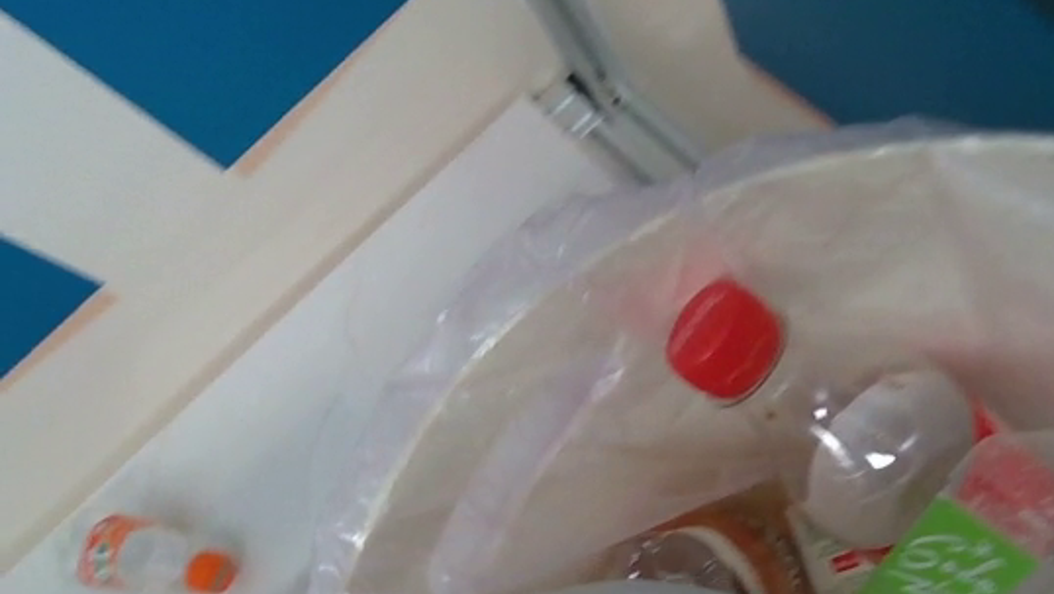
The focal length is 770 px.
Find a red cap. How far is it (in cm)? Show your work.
Position in the image: (725, 344)
Endpoints: (695, 387), (755, 297)
Apparent size = √((755 − 695)² + (387 − 297)²) = 108 px
Actual size ≈ 2.9 cm
Distance from the camera = focal length × actual size ÷ apparent size = 770 × 2.9 ÷ 108 = 20.7 cm
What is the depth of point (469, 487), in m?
0.203
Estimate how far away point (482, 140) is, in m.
0.651
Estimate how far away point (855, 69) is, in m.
0.324
